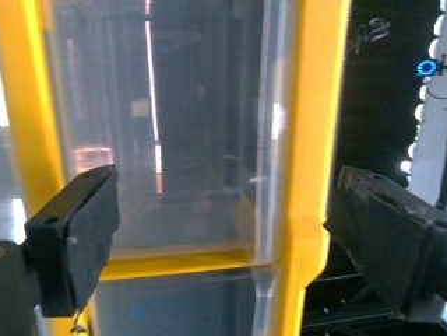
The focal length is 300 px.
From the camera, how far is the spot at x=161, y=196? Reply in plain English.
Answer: The spot at x=161, y=196 appears at a camera distance of 12cm.
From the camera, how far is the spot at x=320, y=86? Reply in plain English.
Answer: The spot at x=320, y=86 appears at a camera distance of 11cm.
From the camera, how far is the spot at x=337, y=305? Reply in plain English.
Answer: The spot at x=337, y=305 appears at a camera distance of 130cm.
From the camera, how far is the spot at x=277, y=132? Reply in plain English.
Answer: The spot at x=277, y=132 appears at a camera distance of 11cm.
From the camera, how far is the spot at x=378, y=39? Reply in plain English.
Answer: The spot at x=378, y=39 appears at a camera distance of 214cm.
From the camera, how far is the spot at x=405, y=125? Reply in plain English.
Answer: The spot at x=405, y=125 appears at a camera distance of 246cm.
